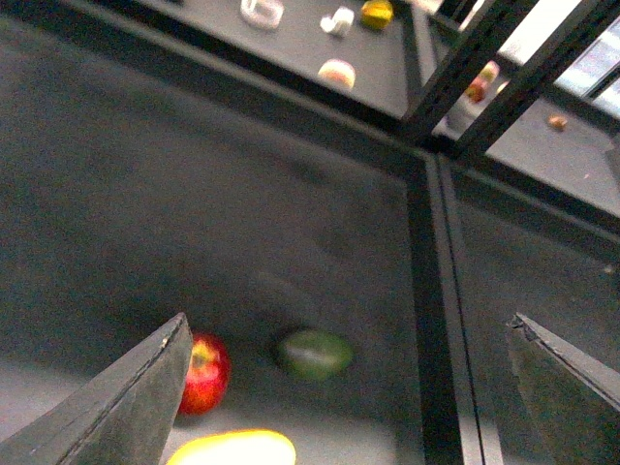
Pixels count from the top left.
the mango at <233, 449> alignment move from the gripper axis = left: 7 cm and down: 25 cm
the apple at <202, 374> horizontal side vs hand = left
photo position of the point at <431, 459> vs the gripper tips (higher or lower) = lower
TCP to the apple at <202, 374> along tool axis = 17 cm
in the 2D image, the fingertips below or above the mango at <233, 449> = above
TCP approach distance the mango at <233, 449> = 11 cm
